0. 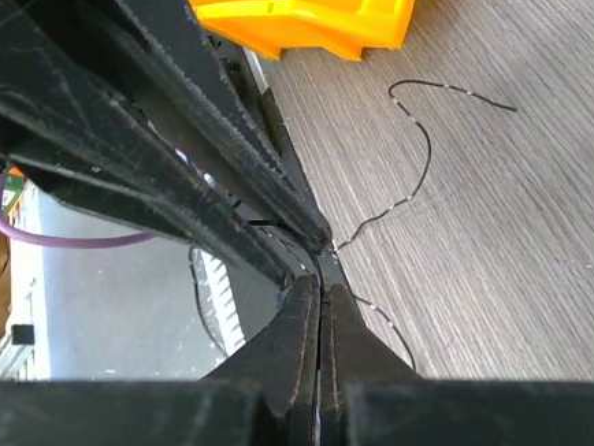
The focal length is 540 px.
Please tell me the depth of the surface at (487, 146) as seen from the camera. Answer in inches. It's roughly 10.7 inches from the lens.
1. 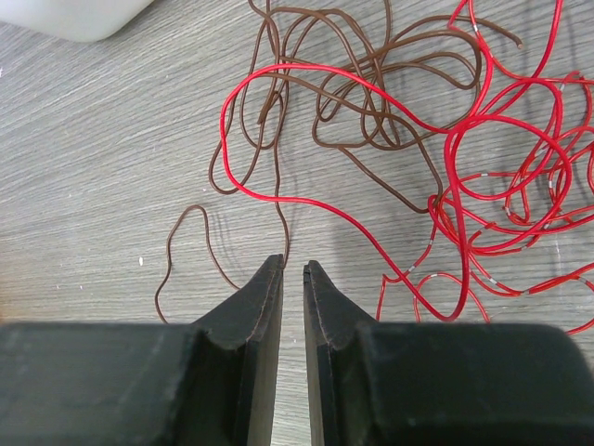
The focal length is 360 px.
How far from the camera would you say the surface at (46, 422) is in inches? I'd estimate 1.2 inches.
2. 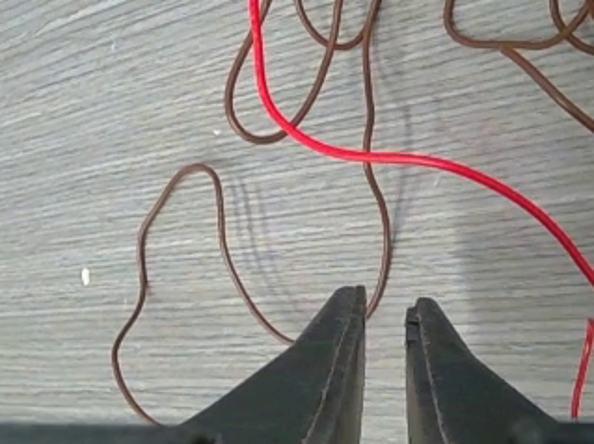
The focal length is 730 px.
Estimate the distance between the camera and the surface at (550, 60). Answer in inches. Looks like 6.7 inches.
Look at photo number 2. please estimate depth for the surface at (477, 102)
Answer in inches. Approximately 7.2 inches.
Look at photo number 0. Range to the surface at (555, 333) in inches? About 9.1 inches from the camera.
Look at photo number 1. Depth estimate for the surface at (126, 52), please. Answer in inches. Looks like 10.2 inches.
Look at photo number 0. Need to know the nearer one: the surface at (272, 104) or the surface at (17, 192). Looks like the surface at (272, 104).
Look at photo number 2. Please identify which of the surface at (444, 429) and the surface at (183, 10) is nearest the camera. The surface at (444, 429) is in front.
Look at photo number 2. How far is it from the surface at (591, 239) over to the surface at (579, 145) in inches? About 0.9 inches apart.
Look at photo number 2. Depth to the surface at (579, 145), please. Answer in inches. 6.7 inches or so.
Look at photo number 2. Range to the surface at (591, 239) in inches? The camera is 6.7 inches from the surface at (591, 239).
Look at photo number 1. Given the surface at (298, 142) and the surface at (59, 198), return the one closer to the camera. Closer: the surface at (298, 142)
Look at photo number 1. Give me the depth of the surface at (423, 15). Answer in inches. It's roughly 6.7 inches from the lens.
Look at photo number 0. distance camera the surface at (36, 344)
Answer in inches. The camera is 28.3 inches from the surface at (36, 344).
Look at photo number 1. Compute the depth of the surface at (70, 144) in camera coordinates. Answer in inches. 11.6 inches from the camera.
